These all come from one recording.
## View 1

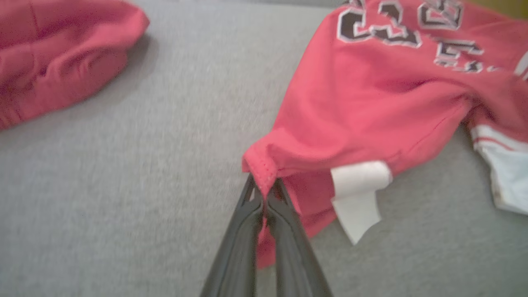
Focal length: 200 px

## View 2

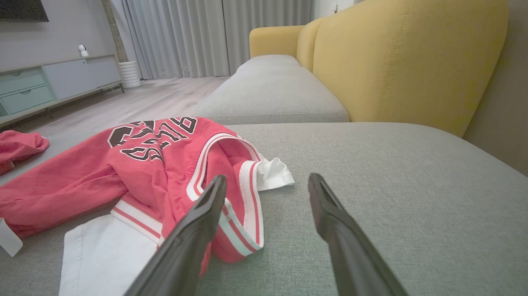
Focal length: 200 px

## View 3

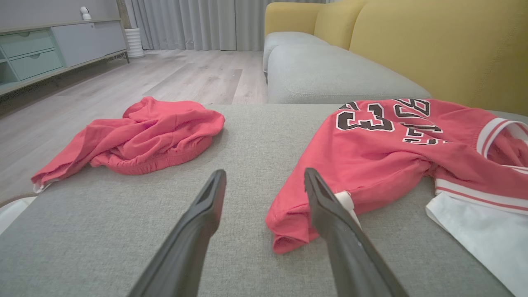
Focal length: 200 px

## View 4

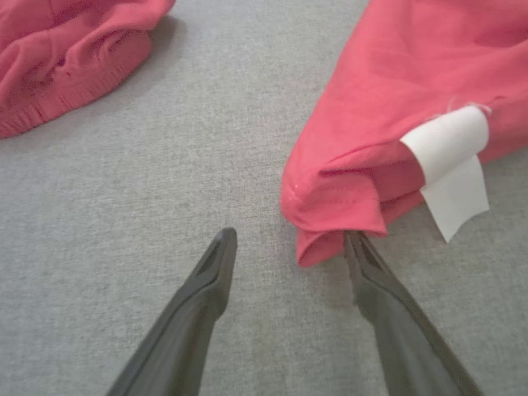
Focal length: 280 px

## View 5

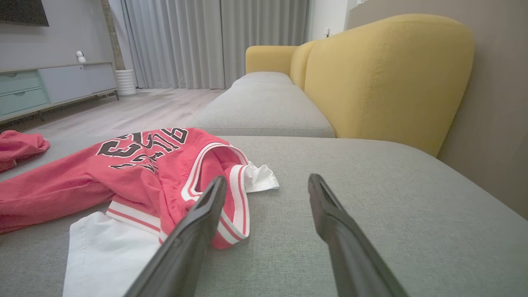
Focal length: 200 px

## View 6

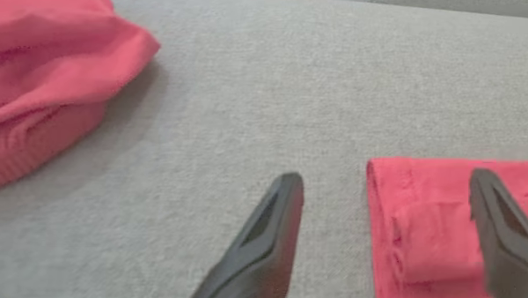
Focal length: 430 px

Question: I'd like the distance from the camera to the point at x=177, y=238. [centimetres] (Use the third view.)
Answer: 6.7 cm.

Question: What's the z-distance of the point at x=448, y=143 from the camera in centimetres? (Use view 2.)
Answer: 36.6 cm.

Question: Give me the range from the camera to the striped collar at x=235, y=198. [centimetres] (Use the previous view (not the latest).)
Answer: 25.4 cm.

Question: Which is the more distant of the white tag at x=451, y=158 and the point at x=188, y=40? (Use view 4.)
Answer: The point at x=188, y=40.

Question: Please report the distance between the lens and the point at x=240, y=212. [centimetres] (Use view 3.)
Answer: 21.9 cm.

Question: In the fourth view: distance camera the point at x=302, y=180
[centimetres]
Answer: 9.7 cm.

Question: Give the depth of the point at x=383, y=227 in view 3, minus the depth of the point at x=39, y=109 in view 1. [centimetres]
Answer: 6.8 cm.

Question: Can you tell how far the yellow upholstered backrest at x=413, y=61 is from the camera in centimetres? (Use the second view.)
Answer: 50.4 cm.

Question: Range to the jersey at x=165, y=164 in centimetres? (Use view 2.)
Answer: 24.8 cm.

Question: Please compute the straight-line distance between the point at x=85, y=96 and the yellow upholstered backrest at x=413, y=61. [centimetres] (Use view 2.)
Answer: 345.9 cm.

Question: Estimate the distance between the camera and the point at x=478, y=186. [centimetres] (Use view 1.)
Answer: 15.2 cm.

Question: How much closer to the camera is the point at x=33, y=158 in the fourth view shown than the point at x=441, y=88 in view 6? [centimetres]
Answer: 8.1 cm.

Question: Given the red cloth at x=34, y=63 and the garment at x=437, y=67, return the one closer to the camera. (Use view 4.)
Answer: The garment.

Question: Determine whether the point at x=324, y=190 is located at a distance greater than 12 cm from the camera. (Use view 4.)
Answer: No.

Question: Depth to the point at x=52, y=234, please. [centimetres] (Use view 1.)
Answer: 10.4 cm.

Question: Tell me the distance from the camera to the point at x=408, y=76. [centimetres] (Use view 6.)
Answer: 26.8 cm.

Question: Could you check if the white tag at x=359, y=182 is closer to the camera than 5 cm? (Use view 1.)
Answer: No.

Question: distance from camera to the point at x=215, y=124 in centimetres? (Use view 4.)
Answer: 16.7 cm.

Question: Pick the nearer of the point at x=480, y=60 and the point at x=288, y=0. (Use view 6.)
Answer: The point at x=480, y=60.

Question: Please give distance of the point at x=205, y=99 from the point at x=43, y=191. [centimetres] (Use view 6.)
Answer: 8.8 cm.

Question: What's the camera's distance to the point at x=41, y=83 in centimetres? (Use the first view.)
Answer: 12.7 cm.

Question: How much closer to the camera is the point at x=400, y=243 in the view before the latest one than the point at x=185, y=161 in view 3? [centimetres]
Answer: 5.3 cm.

